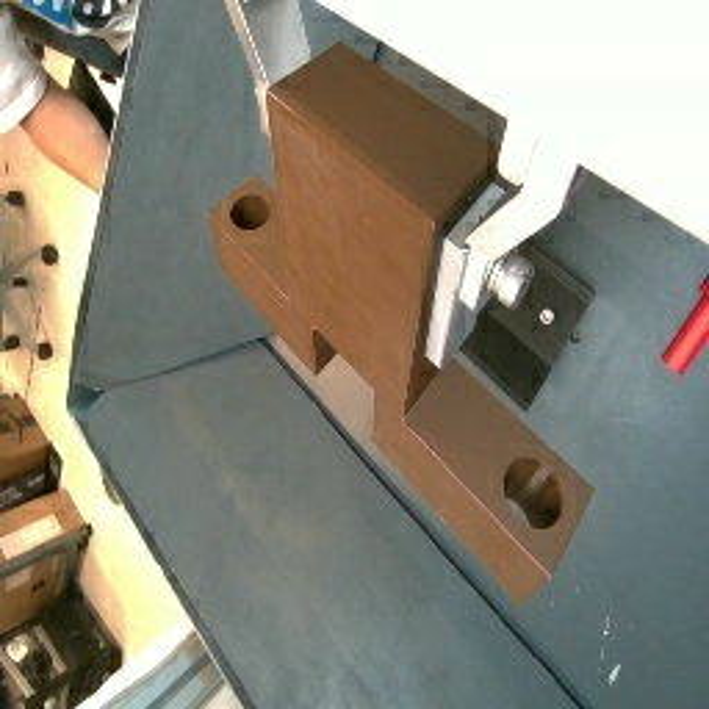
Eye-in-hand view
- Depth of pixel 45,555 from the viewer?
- Estimated at 2145 mm.
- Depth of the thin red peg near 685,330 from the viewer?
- Estimated at 315 mm.
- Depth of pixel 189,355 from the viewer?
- Estimated at 523 mm.
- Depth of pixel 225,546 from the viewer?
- Estimated at 448 mm.
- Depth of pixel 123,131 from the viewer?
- Estimated at 423 mm.
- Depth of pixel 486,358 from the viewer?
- Estimated at 372 mm.
